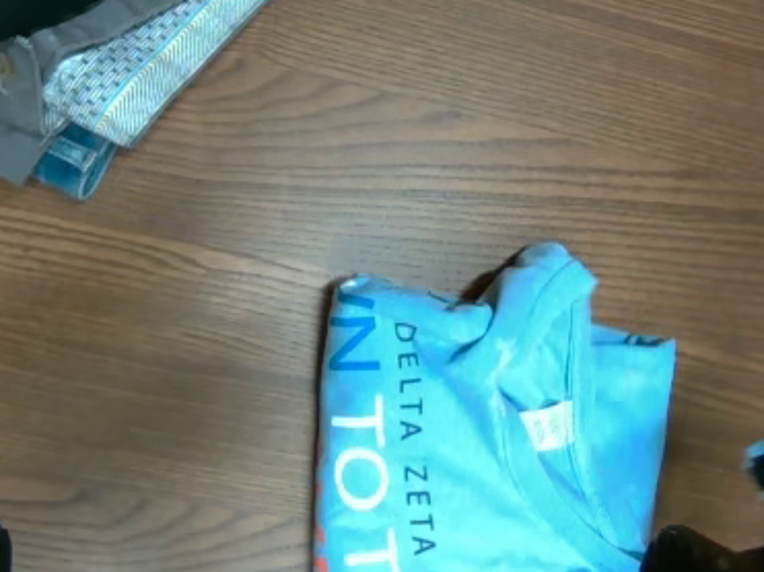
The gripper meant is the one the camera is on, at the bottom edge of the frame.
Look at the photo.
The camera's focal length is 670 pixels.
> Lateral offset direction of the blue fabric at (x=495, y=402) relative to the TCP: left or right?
right
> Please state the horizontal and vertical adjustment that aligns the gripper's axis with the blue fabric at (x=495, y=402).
10.2 cm right / 15.9 cm down
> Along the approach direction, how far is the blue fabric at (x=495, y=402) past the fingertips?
approx. 27.6 cm
